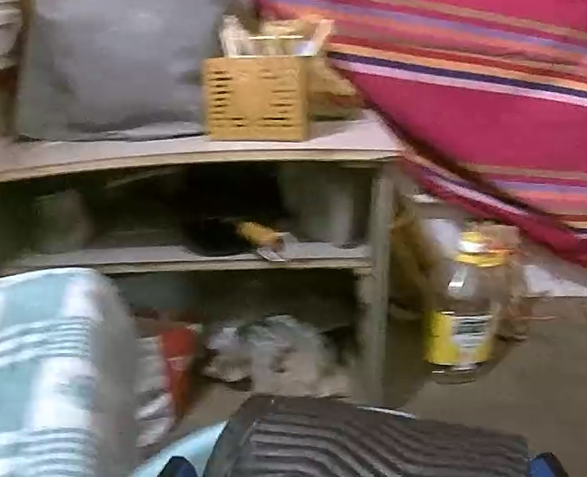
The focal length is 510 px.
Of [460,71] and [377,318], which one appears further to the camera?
[460,71]

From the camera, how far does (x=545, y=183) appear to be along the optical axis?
3.652ft

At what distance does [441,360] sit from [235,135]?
64.7cm

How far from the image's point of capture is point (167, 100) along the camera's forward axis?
799 mm

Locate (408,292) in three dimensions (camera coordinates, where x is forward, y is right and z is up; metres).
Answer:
(1.149, 0.266, -0.124)

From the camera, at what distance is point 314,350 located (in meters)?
0.972

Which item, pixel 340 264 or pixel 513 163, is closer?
pixel 340 264

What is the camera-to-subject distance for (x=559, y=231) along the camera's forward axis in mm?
1177

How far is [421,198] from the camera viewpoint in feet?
3.958

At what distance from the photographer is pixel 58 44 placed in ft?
2.587

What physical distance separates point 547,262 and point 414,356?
51.0 cm

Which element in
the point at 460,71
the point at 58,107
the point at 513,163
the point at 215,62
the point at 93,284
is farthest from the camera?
the point at 513,163

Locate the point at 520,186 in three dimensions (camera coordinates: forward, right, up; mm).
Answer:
(1120, 536, 138)

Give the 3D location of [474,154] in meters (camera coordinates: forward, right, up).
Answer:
(1.093, 0.404, 0.200)

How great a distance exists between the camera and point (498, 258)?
965 mm

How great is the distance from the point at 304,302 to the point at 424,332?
0.274m

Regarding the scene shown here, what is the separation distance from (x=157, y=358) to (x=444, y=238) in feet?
2.421

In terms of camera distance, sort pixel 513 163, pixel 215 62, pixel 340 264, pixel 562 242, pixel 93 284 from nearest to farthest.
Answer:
pixel 93 284 < pixel 215 62 < pixel 340 264 < pixel 513 163 < pixel 562 242

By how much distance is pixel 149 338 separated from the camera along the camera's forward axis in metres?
0.984

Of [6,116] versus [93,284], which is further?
[6,116]

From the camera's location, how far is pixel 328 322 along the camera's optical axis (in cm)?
102.4

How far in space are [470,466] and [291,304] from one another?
37.76 inches

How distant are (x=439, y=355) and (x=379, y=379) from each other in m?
0.212
